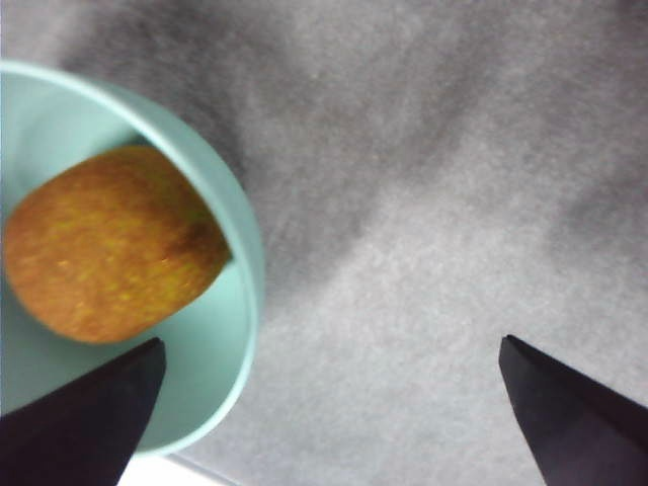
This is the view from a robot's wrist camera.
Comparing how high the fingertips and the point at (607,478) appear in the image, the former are higher.
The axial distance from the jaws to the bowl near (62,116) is 4 centimeters.
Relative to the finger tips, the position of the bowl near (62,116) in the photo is higher.
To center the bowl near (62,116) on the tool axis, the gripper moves 8 centimeters to the left and 6 centimeters up.
